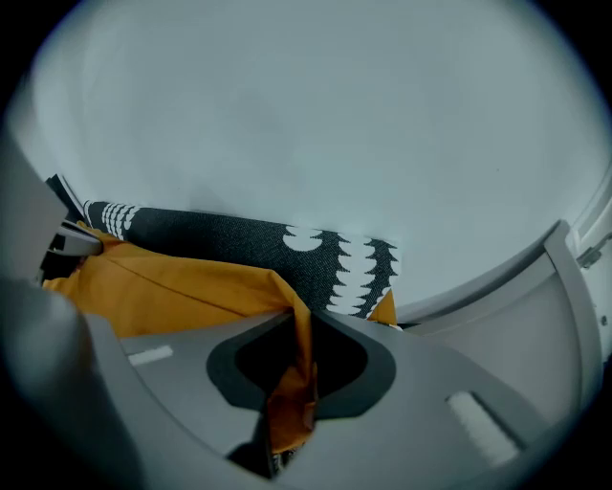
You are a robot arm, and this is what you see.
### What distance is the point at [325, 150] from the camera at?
Approximately 4.6 inches.

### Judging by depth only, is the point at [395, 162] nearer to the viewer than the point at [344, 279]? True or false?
True.

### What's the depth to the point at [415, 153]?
Approximately 3.8 inches.

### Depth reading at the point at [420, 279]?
Approximately 9.2 inches.

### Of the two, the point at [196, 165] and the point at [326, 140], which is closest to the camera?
The point at [326, 140].

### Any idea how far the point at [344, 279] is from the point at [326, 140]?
Approximately 5.6 inches.

